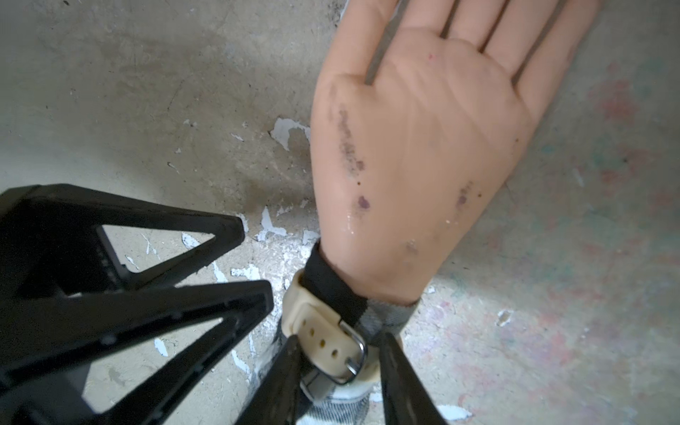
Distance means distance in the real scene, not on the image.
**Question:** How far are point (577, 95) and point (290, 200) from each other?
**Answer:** 15.1 cm

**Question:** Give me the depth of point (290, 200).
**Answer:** 15.1 cm

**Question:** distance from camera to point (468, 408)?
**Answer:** 14.1 cm

